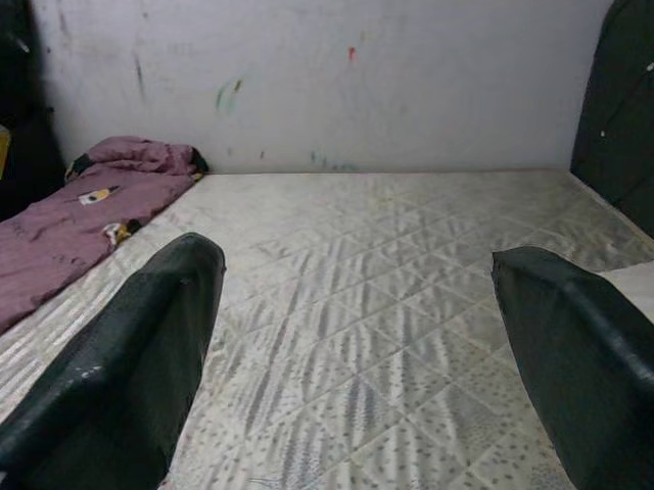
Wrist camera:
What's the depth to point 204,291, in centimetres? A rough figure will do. Estimated at 8 cm.
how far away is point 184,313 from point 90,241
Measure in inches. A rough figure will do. Somewhere around 45 in.
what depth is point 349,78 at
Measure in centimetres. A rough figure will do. Around 135 cm.
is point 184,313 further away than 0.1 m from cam Nope.
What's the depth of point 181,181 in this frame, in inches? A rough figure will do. Point 181,181 sits about 55 in away.
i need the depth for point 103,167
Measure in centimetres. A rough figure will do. About 151 cm from the camera.
